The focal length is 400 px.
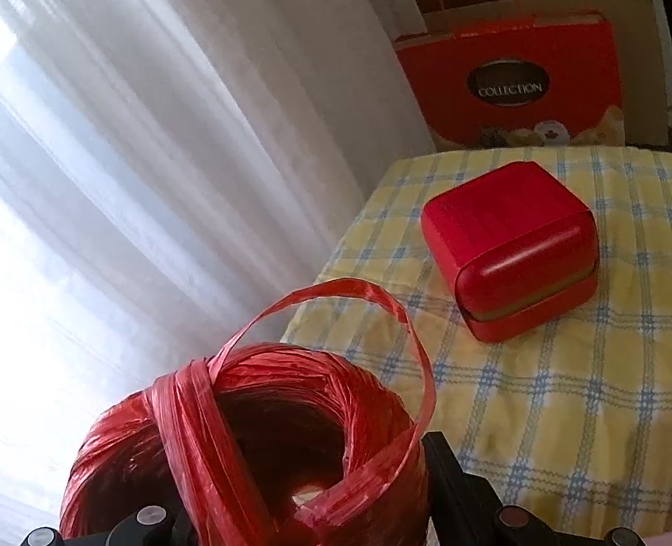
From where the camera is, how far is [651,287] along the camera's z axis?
4.70 inches

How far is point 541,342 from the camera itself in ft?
0.424

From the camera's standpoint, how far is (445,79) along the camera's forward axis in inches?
13.72

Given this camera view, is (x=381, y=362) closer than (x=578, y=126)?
Yes

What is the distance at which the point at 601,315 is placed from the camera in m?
0.123

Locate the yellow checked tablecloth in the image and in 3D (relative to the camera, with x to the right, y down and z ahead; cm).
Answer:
(599, 362), at (9.2, 2.7, 11.3)

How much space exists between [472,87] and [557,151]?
7.28 inches

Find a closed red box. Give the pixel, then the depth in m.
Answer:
(509, 247), 0.116 m

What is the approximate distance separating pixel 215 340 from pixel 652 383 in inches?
11.48

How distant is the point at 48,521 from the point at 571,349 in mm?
366

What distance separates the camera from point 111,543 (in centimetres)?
5.4

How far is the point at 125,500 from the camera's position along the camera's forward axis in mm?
81

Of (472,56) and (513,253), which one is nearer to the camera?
(513,253)

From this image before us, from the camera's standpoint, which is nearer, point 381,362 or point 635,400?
point 635,400

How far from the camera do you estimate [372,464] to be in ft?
0.231

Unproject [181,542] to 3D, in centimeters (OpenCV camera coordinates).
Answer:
(-3.2, 5.4, 6.2)

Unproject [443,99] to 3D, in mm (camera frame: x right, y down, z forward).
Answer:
(107, -180, 367)

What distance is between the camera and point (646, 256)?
0.129m
